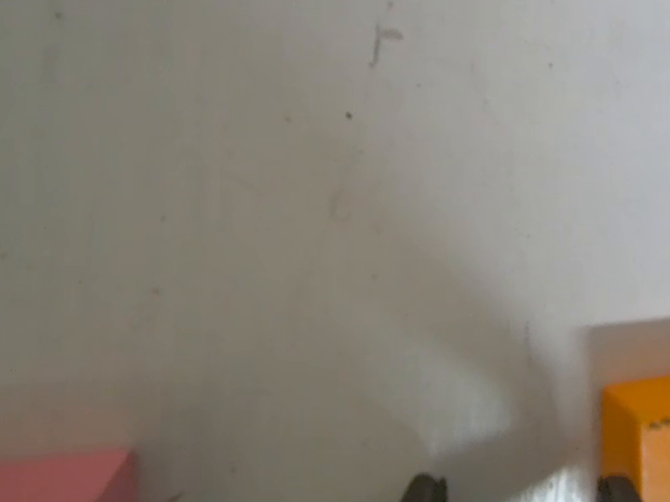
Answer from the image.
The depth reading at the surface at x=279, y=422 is 10cm.
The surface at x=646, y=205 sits 9cm from the camera.
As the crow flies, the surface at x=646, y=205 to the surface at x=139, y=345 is 8cm.
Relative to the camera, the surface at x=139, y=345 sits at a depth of 10cm.
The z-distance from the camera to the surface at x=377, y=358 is 10cm.
